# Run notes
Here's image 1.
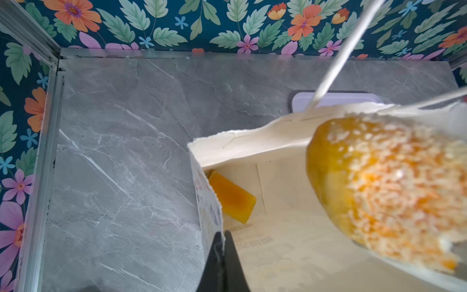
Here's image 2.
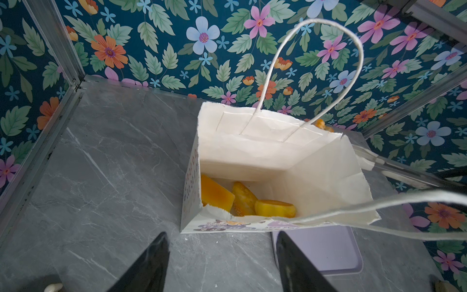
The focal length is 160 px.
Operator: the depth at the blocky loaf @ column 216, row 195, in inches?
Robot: Around 13.4 inches
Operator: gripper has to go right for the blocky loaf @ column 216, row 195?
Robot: No
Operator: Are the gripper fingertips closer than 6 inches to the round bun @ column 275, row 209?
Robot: No
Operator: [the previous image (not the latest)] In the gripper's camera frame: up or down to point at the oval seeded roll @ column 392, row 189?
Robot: Up
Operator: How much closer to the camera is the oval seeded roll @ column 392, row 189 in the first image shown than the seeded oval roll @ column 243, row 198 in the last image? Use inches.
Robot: 12.6 inches
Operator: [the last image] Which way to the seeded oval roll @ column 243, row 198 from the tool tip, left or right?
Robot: Right
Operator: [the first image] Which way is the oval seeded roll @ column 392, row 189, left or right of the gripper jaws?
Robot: Right
